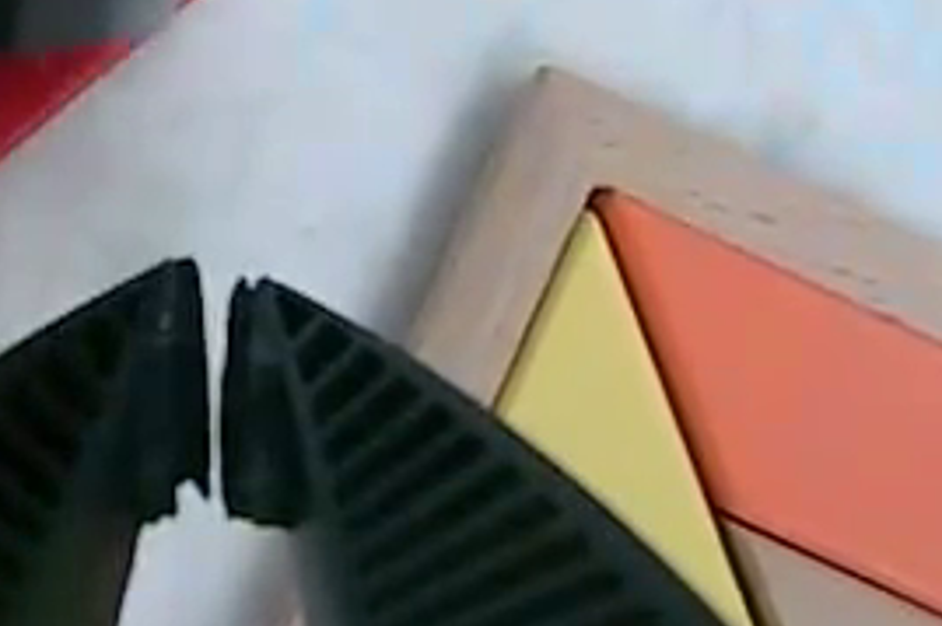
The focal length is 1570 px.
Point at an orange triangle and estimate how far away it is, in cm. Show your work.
Position in the image: (873, 421)
Edge pixels: (833, 566), (936, 344)
Size in pixels = √((936 − 833)² + (566 − 344)²) = 245 px
True size ≈ 2.6 cm
Depth = focal length × true size ÷ size in pixels = 1570 × 2.6 ÷ 245 = 16.7 cm
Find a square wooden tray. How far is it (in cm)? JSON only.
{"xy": [485, 246], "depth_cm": 17.2}
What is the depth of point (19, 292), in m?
0.178
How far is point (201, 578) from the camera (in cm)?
17.1
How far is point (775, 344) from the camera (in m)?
0.170
